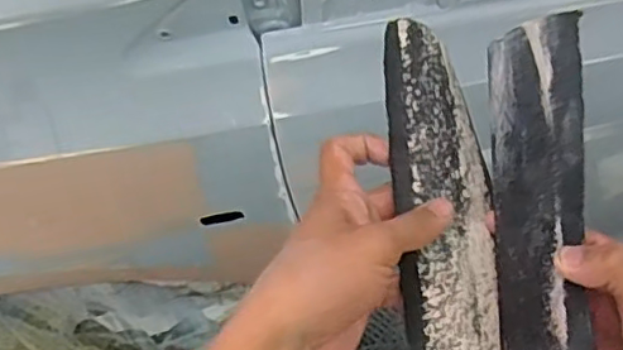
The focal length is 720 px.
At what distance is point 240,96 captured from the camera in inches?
28.26

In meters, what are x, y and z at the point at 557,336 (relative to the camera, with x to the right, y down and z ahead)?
(0.134, 0.088, 0.375)

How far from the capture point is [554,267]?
378 millimetres

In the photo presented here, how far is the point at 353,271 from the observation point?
363mm

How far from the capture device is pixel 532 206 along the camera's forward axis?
1.317ft

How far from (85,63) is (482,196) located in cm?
42.2

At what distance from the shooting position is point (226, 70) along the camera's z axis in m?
0.71

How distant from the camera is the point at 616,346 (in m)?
0.40

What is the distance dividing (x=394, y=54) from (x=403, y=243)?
0.439ft

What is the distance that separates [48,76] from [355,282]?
466 mm

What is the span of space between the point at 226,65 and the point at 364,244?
37.8 cm

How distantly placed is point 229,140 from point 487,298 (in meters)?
0.39

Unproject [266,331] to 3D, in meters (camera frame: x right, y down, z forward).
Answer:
(-0.021, 0.076, 0.353)

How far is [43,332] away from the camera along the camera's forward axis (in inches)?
42.54

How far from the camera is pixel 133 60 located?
2.328 ft

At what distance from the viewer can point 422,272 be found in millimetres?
419

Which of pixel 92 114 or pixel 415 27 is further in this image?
pixel 92 114

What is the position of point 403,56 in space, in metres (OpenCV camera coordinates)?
(0.059, -0.074, 0.453)

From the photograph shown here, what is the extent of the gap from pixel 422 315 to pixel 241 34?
36.6cm
